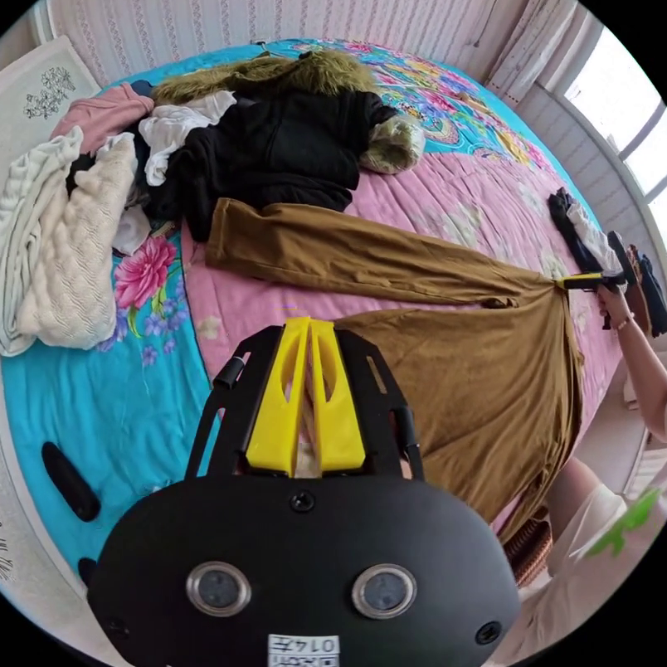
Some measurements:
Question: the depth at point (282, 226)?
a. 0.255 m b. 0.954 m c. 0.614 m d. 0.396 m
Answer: a. 0.255 m

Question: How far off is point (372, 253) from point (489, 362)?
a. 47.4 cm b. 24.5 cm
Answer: b. 24.5 cm

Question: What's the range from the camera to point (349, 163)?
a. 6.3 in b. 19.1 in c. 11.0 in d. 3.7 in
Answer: c. 11.0 in

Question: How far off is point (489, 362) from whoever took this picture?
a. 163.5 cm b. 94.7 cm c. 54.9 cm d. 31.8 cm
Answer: d. 31.8 cm

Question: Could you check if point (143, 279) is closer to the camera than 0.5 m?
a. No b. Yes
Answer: b. Yes

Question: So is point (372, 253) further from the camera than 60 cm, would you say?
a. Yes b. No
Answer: b. No

